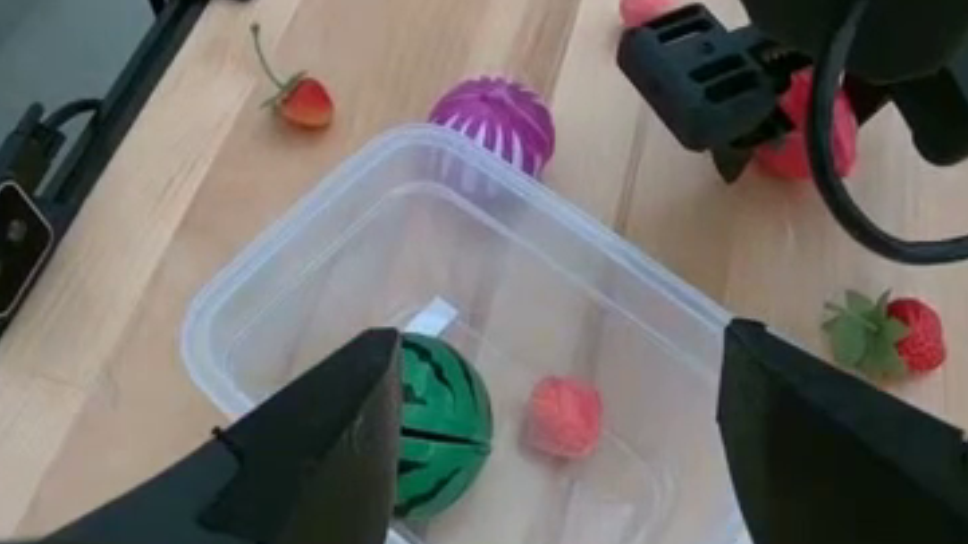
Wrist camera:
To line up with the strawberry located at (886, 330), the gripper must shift right.
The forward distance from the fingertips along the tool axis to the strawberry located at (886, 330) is 20.4 cm.
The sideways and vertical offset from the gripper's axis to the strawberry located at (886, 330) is 15.1 cm right and 10.6 cm down.
